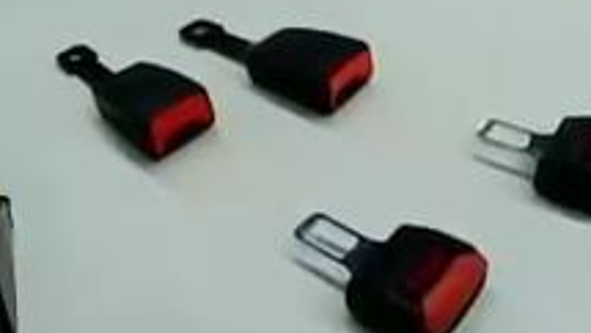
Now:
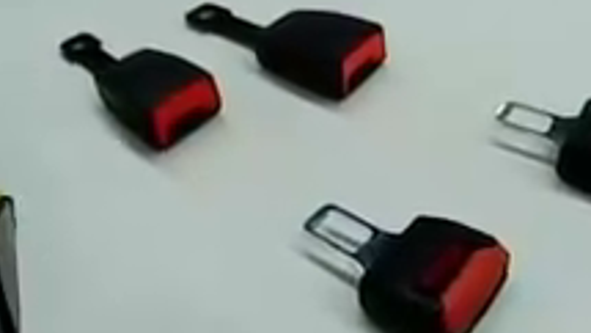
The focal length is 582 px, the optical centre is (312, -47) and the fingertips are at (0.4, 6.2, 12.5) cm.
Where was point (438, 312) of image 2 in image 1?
[419, 315]
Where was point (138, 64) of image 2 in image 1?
[135, 77]
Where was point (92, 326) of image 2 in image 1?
[88, 328]
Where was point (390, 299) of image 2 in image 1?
[375, 303]
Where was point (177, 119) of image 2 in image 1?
[173, 131]
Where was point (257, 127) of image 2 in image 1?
[248, 140]
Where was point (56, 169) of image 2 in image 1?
[52, 178]
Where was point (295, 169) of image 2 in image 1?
[285, 180]
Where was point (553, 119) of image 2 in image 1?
[532, 136]
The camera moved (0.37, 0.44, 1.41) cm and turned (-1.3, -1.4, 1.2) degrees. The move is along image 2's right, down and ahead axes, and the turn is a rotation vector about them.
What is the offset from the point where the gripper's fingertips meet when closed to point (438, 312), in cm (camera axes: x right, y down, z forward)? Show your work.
Same point in image 1: (419, 315)
Lens distortion: too large to triangulate
Depth by eye ≈ 17.9 cm
Right of the camera ≈ 4.6 cm
Down from the camera ≈ 13.0 cm
From the fingertips = (right, down, depth) - fingertips = (4.6, 13.0, 17.9) - (0.4, 6.2, 12.5) = (4.2, 6.8, 5.4) cm
Would the fingertips close on that exact spot? no
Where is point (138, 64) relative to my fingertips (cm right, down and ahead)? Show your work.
Same point in image 1: (135, 77)
Lens distortion: too large to triangulate
Depth by eye ≈ 33.8 cm
Right of the camera ≈ -10.6 cm
Down from the camera ≈ 6.7 cm
From the fingertips = (right, down, depth) - fingertips = (-10.6, 6.7, 33.8) - (0.4, 6.2, 12.5) = (-11.0, 0.5, 21.3) cm
Would the fingertips close on that exact spot? no
